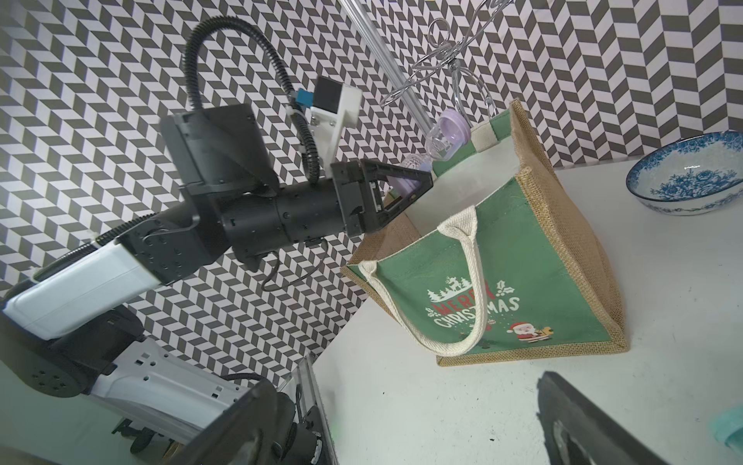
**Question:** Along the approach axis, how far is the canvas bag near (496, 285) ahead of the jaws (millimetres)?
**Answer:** 165 millimetres ahead.

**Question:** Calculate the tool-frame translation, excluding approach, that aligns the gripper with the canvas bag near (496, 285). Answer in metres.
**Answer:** Move 0.110 metres to the right and 0.071 metres down.

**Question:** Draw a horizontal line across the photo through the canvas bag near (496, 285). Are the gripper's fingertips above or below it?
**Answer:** The gripper's fingertips appear below the canvas bag near (496, 285) in the photo.

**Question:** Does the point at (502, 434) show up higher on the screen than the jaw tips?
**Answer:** No.

